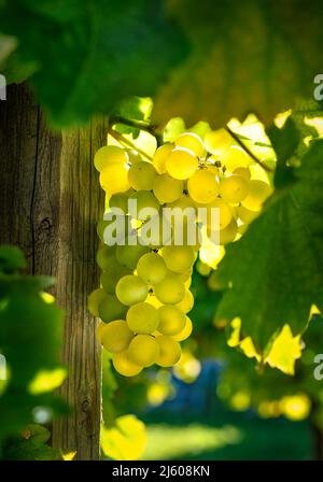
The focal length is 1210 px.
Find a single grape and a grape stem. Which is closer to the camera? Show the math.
Single grape: pixel (202, 186), depth ≈ 61.3 cm
Grape stem: pixel (140, 126), depth ≈ 67.6 cm
Depths: 61.3 < 67.6
Closer: single grape
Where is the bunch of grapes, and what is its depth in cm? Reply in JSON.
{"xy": [164, 261], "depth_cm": 62.2}
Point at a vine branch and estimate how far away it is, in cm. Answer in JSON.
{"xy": [247, 150], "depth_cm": 67.2}
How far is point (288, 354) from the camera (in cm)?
68.8
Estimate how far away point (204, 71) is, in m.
0.489
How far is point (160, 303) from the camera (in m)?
0.631
